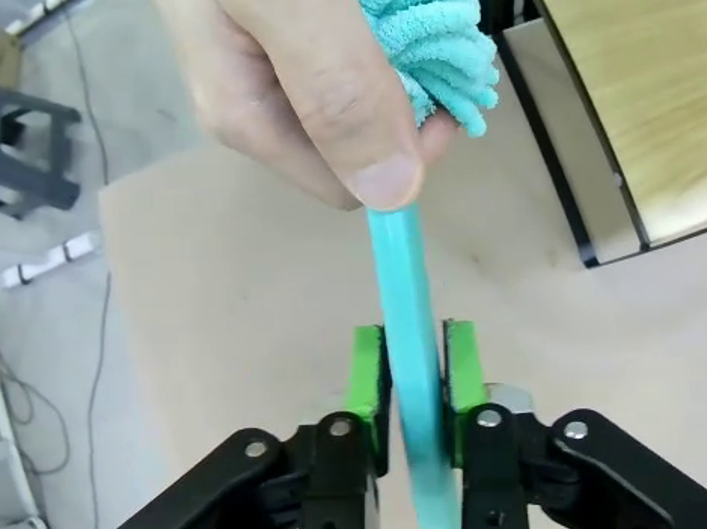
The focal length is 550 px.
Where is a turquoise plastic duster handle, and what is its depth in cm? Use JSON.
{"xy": [397, 262], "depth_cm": 12.0}
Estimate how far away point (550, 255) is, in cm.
40.2
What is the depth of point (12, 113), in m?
1.52
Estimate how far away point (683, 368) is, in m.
0.36
